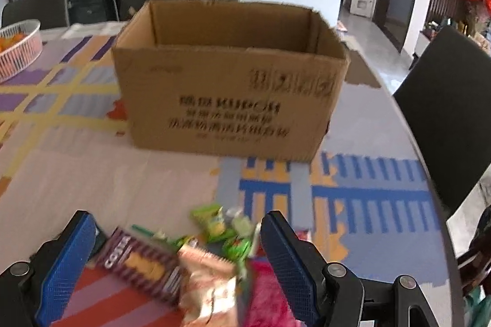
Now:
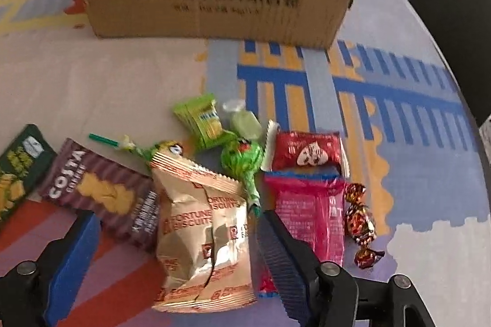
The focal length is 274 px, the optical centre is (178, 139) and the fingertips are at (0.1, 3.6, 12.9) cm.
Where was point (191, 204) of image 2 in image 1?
[202, 276]
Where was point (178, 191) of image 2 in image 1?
[194, 268]
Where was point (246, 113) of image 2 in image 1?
[242, 218]
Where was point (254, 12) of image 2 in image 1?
[254, 140]
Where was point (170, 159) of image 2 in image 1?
[190, 248]
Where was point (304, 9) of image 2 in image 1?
[291, 138]
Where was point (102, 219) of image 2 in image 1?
[142, 283]
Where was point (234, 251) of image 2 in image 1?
[226, 305]
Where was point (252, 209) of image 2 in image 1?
[240, 281]
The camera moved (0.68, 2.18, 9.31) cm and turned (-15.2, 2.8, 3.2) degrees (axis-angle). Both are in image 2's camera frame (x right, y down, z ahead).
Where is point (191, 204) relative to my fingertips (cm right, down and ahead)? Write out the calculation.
In image 1: (202, 276)
Lens distortion: too large to triangulate
Depth ≈ 12.5 cm
Right of the camera = (x − centre x) × depth ÷ focal length = (191 − 178) × 12.5 ÷ 274 = 0.6 cm
Down from the camera = (y − centre y) × depth ÷ focal length = (204 − 139) × 12.5 ÷ 274 = 3.0 cm
From the fingertips = (right, down, depth) − fingertips = (0.6, 3.0, 12.5) − (0.1, 3.6, 12.9) = (0.5, -0.6, -0.4) cm
Between the fingers? yes
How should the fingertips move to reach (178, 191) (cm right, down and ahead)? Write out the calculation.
In image 1: (194, 268)
Lens distortion: too large to triangulate
Depth ≈ 13.0 cm
Right of the camera = (x − centre x) × depth ÷ focal length = (178 − 178) × 13.0 ÷ 274 = 0.0 cm
Down from the camera = (y − centre y) × depth ÷ focal length = (191 − 139) × 13.0 ÷ 274 = 2.5 cm
From the fingertips = (right, down, depth) − fingertips = (0.0, 2.5, 13.0) − (0.1, 3.6, 12.9) = (-0.1, -1.1, 0.1) cm
Between the fingers? maybe
